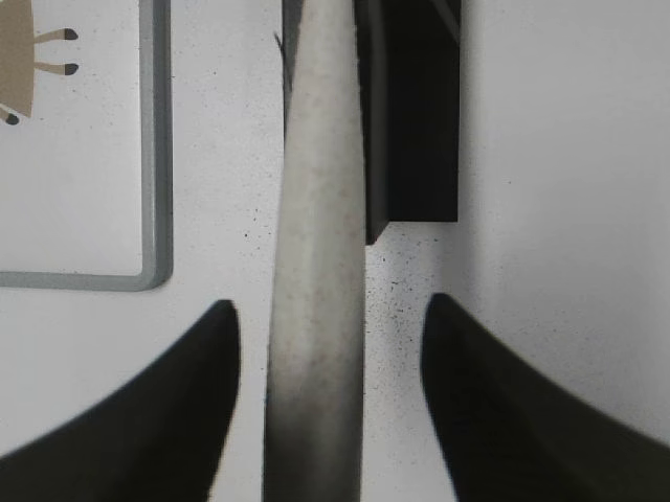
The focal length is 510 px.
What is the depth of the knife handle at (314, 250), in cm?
9.9
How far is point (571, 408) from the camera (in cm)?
7.5
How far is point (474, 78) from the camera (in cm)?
22.7
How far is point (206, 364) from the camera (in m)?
0.094
